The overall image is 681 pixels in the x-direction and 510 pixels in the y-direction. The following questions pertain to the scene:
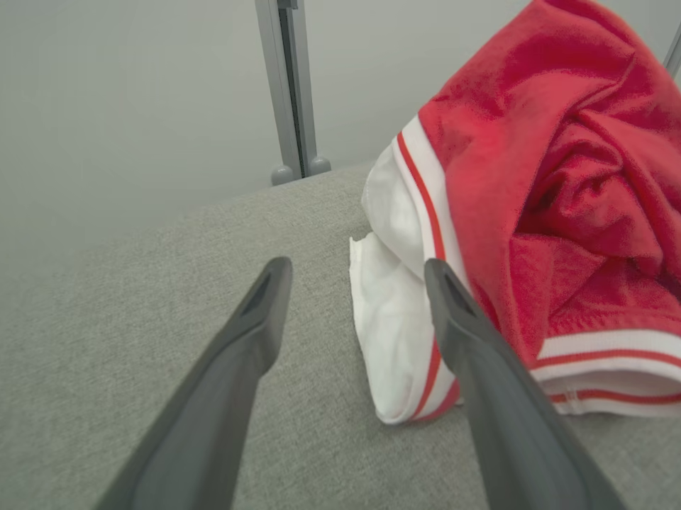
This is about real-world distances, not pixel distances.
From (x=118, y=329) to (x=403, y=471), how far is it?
15.9 cm

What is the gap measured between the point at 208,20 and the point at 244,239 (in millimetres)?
356

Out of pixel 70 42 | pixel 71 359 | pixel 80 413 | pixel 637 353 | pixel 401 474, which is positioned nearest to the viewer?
pixel 637 353

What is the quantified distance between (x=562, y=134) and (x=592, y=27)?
4.6 centimetres

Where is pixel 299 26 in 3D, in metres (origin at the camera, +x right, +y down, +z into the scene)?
(-0.059, -0.321, 0.479)

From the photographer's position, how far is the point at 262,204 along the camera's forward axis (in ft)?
0.941

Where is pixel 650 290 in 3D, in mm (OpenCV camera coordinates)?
(105, 12, 108)

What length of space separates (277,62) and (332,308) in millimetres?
444

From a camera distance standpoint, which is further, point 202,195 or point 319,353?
point 202,195

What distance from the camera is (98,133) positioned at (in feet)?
1.501

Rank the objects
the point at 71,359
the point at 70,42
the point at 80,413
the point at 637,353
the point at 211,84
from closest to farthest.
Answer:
1. the point at 637,353
2. the point at 80,413
3. the point at 71,359
4. the point at 70,42
5. the point at 211,84

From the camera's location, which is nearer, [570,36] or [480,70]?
[570,36]

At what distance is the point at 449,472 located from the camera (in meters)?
0.123

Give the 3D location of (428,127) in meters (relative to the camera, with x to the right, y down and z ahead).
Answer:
(0.041, -0.060, 0.159)

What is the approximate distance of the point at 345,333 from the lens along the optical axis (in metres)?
0.172

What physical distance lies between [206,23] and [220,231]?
0.339 metres

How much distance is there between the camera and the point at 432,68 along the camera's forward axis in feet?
1.936

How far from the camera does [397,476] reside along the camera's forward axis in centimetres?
12.4

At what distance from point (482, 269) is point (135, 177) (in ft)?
1.755

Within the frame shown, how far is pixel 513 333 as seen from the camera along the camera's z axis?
10.4cm

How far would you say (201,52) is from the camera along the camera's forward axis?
45.1 cm

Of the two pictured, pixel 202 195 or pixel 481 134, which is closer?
pixel 481 134

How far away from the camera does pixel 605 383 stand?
0.368 ft
